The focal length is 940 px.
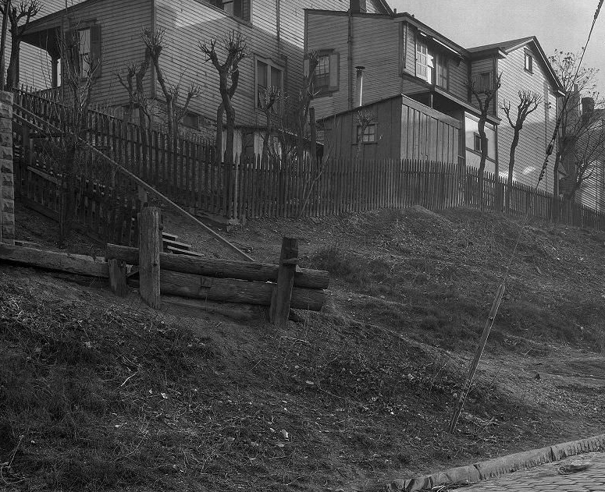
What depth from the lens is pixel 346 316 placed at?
14163 mm

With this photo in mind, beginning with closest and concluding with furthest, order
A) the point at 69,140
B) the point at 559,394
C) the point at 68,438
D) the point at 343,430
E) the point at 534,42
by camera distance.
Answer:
1. the point at 68,438
2. the point at 343,430
3. the point at 559,394
4. the point at 69,140
5. the point at 534,42

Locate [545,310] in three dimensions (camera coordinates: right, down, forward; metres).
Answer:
(5.21, 1.39, 20.31)

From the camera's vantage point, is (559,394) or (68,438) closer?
(68,438)

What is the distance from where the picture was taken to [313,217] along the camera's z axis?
2516 cm

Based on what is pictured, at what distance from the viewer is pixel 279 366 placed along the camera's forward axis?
11.1 meters

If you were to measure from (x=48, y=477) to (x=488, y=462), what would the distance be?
183 inches

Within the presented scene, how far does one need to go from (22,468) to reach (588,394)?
30.4ft

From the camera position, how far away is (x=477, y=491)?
28.7ft

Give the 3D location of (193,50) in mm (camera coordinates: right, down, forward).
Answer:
(-4052, -7317, 35105)

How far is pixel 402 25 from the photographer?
123ft

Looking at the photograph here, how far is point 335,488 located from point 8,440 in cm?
296

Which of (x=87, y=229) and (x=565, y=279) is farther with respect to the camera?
(x=565, y=279)

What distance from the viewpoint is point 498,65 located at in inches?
1618

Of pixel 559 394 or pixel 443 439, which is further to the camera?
pixel 559 394

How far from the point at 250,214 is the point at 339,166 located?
389 cm

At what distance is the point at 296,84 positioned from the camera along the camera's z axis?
39.8 metres

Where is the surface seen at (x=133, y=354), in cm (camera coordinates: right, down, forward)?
(-178, 115, 995)

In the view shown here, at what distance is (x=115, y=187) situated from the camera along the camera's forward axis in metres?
18.7

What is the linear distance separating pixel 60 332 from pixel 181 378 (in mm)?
1352

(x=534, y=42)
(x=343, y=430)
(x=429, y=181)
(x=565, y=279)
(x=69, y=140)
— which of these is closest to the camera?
(x=343, y=430)

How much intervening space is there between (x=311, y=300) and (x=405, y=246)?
12231 millimetres

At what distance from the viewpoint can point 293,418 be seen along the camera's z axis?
32.8ft
